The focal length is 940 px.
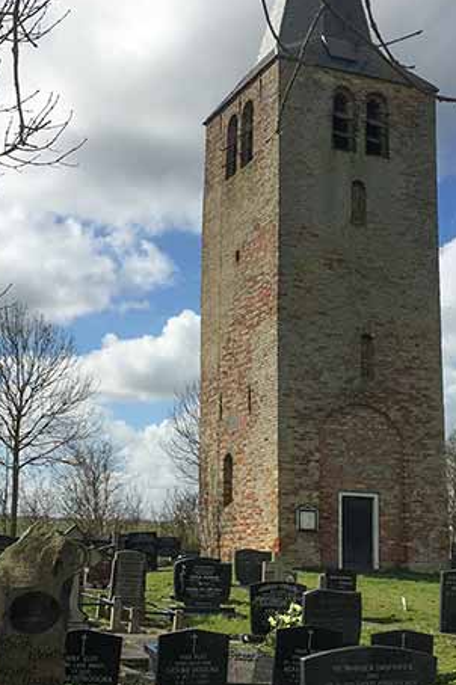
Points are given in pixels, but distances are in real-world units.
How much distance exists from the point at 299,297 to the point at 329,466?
5013 mm

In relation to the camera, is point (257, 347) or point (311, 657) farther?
point (257, 347)

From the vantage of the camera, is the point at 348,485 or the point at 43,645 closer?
the point at 43,645

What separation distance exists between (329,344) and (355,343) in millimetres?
874

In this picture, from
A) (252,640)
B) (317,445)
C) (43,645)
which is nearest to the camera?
(43,645)

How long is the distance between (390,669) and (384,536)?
2220 centimetres

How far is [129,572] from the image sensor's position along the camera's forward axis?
15.5 meters

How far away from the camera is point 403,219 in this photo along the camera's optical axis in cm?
2998

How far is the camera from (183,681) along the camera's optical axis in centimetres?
867

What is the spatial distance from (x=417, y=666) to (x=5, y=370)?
28.9 meters

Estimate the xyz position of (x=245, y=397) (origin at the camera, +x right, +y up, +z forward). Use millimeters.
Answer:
(536, -1707, 29135)

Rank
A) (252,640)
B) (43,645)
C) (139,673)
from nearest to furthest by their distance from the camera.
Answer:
1. (43,645)
2. (139,673)
3. (252,640)

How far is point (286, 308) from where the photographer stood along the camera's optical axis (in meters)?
27.5

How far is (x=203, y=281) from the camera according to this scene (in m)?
33.2

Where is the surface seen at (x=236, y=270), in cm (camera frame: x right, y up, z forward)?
(27, 230, 3056)

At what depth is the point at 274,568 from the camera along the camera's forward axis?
20.0m

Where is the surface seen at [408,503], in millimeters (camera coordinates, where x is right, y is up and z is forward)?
(5367, -4785, 27969)

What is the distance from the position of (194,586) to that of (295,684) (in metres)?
7.92

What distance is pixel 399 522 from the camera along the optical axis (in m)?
27.9

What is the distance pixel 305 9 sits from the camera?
1245 inches

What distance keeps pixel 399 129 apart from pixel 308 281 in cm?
658

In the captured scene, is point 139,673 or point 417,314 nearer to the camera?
point 139,673

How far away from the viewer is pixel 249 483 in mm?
28064
